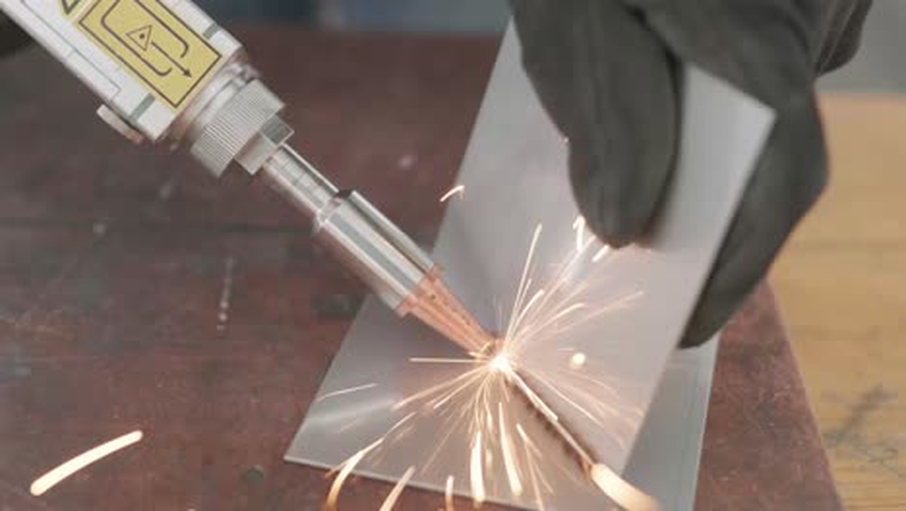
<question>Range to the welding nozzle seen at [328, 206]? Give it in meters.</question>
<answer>0.466</answer>
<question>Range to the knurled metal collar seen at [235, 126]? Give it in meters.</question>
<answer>0.454</answer>
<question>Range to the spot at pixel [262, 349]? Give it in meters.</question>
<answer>0.512</answer>
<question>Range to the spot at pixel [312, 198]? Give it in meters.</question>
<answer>0.468</answer>
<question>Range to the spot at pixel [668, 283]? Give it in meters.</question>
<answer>0.442</answer>
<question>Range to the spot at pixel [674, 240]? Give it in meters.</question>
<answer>0.436</answer>
